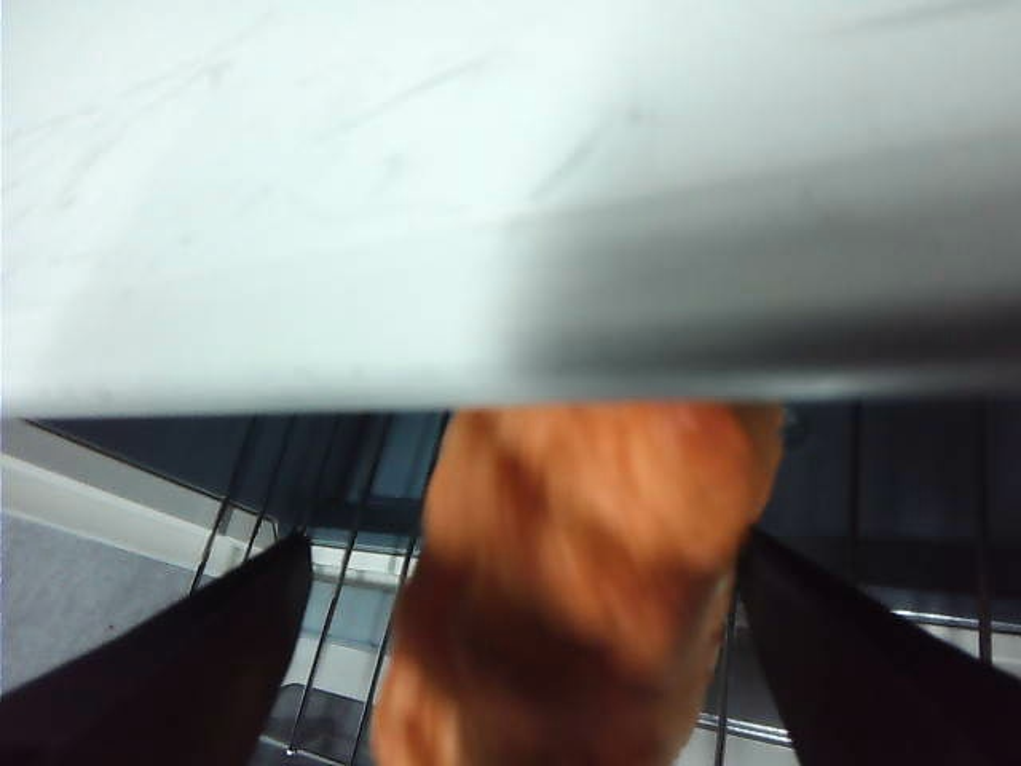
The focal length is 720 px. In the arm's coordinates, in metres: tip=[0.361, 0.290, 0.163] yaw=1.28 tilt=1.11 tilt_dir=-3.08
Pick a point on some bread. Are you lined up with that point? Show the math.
Bread: pixel (583, 576)
Where the gripper would land if it went straight down: (529, 553)
Error right in the image ~ 0.021 m
Error up in the image ~ -0.015 m
Image right, in the arm's axes = (cos(yaw), sin(yaw)) = (cos(1.28), sin(1.28)) = (0.287, 0.958)
Image up, in the arm's axes = (-sin(yaw), cos(yaw)) = (-0.958, 0.287)
Move = error right * image right + error up * image up = 0.021 * (0.287, 0.958) + (-0.015) * (-0.958, 0.287) = (0.020, 0.016) m
New position = tip + move = (0.361, 0.290) + (0.020, 0.016) = (0.381, 0.306) m
Distance to move = sqrt(0.020**2 + 0.016**2) = 0.026 m
Lined up (within 0.02 m)? 0.026 >= 0.02, so no
